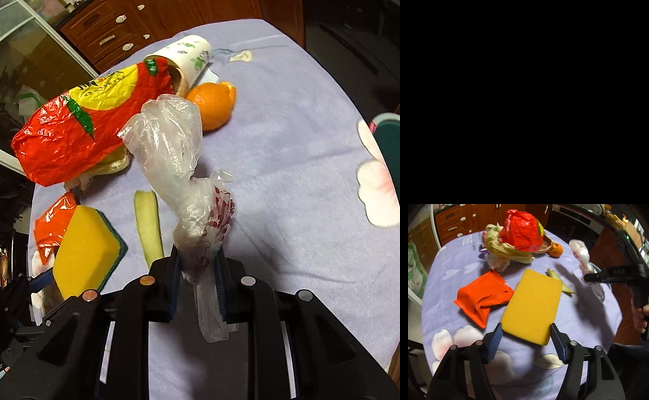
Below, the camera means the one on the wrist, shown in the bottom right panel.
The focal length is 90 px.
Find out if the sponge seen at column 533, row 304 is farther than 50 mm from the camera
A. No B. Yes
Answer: B.
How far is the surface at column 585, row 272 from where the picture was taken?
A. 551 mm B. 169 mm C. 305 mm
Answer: B.
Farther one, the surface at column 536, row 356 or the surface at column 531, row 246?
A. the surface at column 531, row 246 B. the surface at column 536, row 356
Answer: A.
